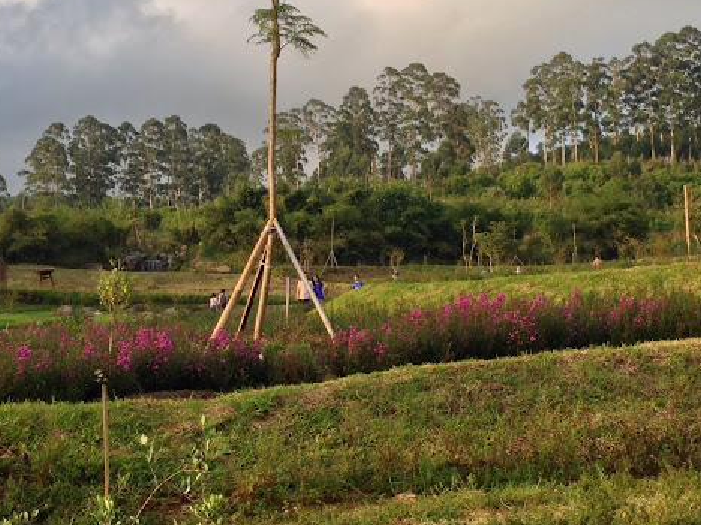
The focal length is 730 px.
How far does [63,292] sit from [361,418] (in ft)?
67.2

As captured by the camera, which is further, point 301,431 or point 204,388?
point 204,388

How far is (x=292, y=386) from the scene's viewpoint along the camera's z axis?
6838 mm

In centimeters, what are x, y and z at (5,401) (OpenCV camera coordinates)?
(-314, 127, 675)

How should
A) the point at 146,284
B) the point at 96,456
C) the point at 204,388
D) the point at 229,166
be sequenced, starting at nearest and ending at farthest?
the point at 96,456 → the point at 204,388 → the point at 146,284 → the point at 229,166

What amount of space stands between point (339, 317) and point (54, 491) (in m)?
5.71

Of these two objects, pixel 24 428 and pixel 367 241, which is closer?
pixel 24 428

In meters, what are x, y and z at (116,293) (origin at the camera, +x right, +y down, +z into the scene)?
(-2.80, 0.38, 8.82)

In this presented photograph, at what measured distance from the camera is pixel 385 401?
6.33m

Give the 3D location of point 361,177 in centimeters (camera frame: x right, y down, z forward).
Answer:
(108, -810, 6945)

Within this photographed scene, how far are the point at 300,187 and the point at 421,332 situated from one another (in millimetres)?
36773

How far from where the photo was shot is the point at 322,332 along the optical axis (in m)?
9.35

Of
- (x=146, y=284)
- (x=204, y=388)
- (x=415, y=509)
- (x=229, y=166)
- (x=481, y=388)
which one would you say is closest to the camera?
(x=415, y=509)

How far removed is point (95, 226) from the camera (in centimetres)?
4215

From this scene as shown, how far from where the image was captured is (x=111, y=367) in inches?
285

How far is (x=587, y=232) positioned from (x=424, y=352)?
106 feet

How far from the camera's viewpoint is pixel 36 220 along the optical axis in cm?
3975

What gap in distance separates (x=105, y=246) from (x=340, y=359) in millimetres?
37114

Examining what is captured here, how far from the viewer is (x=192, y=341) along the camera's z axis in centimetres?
830

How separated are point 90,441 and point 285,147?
197 ft

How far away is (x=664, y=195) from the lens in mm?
47181

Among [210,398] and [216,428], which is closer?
[216,428]

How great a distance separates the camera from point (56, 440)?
554 centimetres
